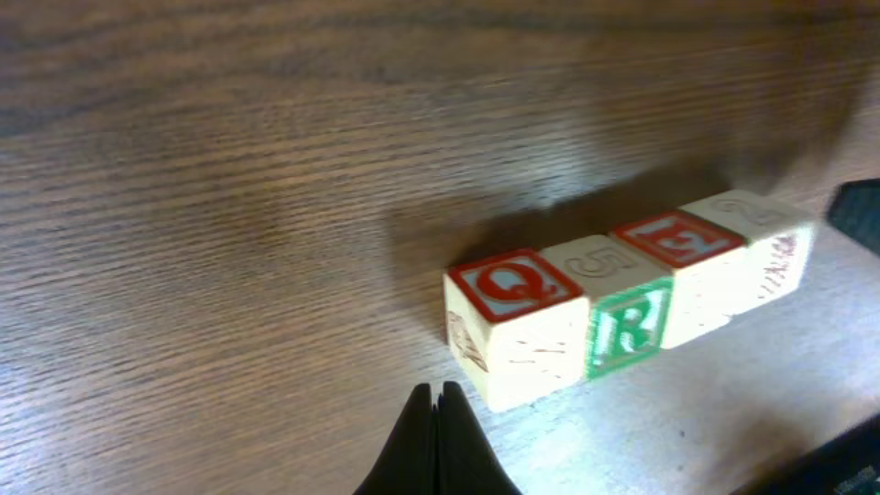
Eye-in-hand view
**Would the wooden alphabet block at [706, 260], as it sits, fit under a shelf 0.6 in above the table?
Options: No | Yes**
No

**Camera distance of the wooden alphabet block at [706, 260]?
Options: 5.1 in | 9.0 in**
5.1 in

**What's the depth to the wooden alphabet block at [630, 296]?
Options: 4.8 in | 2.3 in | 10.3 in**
4.8 in

